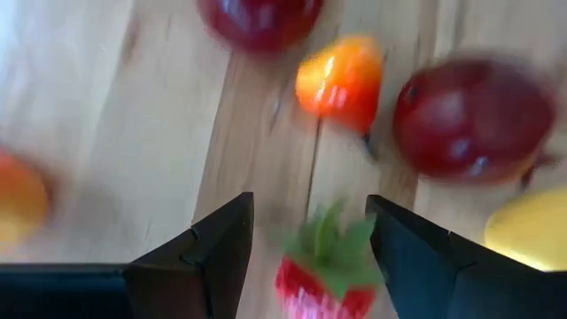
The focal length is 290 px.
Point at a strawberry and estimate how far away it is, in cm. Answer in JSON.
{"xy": [322, 275], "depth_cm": 8.7}
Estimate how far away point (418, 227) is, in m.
0.077
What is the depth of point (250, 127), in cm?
11.5
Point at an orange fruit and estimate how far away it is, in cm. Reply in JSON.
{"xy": [341, 80], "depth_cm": 9.6}
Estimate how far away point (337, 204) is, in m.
0.115
